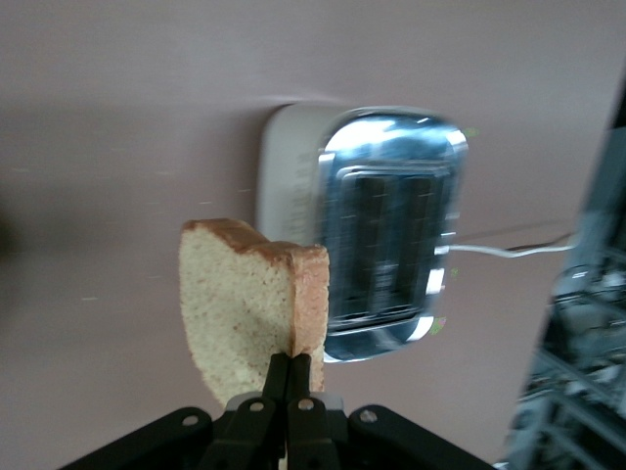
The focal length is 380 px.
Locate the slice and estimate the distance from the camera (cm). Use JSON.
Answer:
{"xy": [245, 299], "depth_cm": 16.9}

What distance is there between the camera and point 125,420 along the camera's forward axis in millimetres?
502

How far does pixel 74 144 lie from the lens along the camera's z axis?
1.242 feet

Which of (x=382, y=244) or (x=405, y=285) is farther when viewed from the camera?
(x=405, y=285)

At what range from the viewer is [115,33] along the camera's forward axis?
363 millimetres

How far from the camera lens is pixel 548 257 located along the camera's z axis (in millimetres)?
769

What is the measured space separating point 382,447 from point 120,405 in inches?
19.97

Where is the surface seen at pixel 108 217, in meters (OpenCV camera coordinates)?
(-0.228, -0.021, 0.413)

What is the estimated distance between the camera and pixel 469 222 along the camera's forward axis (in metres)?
0.645

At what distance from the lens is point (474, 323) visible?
2.434 ft

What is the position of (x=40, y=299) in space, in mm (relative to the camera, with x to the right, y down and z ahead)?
(-302, 69, 412)

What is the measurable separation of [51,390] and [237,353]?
411 mm

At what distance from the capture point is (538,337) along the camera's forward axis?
85.6 centimetres

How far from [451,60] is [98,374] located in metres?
0.624

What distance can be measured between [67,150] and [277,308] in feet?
1.127

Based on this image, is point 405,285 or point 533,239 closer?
point 405,285

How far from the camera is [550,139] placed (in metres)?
0.658

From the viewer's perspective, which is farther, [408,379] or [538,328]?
[538,328]
